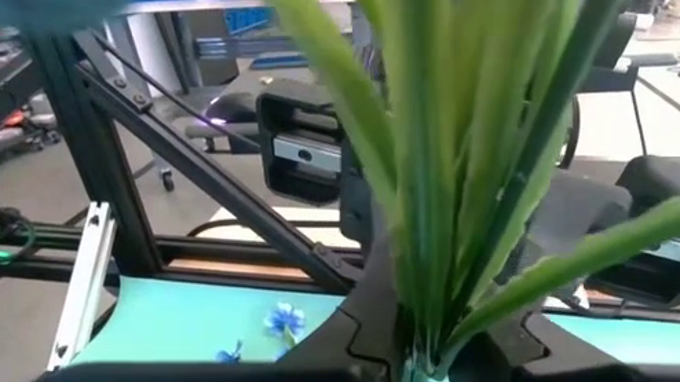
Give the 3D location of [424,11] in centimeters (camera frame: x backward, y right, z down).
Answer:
(-6.0, 1.2, -2.5)

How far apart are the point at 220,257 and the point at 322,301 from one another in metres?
0.154

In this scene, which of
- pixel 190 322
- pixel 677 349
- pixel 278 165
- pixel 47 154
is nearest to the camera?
pixel 278 165

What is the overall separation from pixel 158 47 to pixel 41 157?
1216mm

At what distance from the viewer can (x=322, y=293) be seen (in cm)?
42.0

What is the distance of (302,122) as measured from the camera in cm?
18.6

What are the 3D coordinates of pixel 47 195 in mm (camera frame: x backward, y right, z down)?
(-2623, -1621, 27)

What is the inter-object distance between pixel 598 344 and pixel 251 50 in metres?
2.692

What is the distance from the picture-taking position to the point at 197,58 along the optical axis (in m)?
2.726

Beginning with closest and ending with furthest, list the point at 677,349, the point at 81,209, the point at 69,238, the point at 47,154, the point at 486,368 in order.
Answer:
the point at 486,368 → the point at 677,349 → the point at 69,238 → the point at 81,209 → the point at 47,154

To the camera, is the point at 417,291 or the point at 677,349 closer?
the point at 417,291

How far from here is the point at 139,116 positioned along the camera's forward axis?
386 mm

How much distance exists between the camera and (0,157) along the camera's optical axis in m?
3.187

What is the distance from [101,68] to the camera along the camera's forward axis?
378 millimetres

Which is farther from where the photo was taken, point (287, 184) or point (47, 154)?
point (47, 154)

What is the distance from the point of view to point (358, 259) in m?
0.460

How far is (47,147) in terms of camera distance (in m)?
3.304

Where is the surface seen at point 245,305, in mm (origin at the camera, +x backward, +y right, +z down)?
(-416, -85, 105)

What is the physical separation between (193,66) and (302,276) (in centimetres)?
257.8

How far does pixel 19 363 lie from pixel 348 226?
179.6 cm

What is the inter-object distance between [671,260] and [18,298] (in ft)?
7.318

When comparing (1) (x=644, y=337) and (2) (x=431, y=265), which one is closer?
(2) (x=431, y=265)

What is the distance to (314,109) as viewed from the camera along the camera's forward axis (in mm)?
177
